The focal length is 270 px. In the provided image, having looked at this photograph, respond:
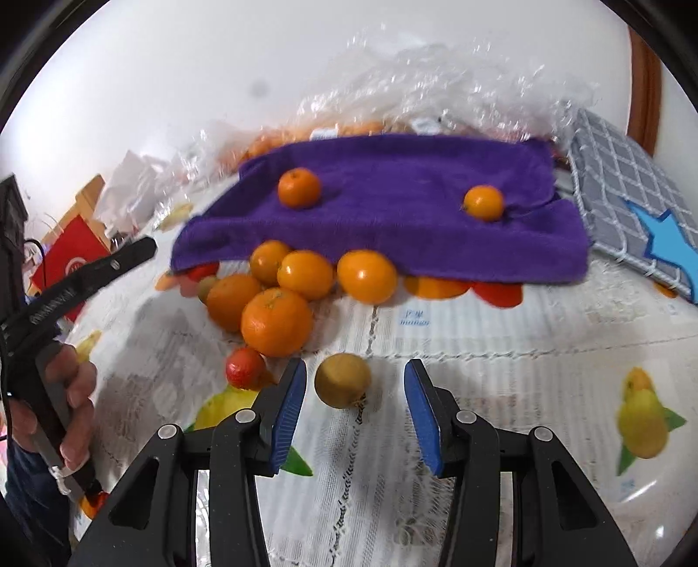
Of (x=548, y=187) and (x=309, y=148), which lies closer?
(x=548, y=187)

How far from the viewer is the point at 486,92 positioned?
267mm

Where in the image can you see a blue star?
(633, 205)

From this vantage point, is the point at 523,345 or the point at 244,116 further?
the point at 244,116

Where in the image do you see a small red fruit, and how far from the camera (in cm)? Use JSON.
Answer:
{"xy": [244, 368], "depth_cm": 12.8}

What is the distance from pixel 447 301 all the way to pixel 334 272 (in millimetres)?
80

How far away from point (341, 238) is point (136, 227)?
57.6 centimetres

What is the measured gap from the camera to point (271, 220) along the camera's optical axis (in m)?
0.19

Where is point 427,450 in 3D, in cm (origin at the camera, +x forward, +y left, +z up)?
(6.8, -2.2, -4.6)

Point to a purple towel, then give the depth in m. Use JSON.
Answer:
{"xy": [392, 209], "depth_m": 0.226}

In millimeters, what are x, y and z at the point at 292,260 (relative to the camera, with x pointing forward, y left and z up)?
(163, 38, 22)

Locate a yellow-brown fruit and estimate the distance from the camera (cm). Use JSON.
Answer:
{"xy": [342, 380], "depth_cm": 11.0}

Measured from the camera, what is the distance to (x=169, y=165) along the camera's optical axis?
33.0cm

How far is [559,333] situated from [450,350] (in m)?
0.07

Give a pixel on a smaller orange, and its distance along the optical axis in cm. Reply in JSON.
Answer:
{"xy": [483, 202], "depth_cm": 18.0}

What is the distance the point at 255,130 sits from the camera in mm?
385

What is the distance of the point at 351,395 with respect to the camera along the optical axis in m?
0.11

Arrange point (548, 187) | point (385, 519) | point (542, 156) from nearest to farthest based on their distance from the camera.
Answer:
point (385, 519) < point (548, 187) < point (542, 156)

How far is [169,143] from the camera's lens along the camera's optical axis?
19.15 inches

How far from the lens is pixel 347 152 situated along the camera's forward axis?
0.31 meters

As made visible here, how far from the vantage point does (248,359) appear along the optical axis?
0.432 feet

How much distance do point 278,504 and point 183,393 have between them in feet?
0.31
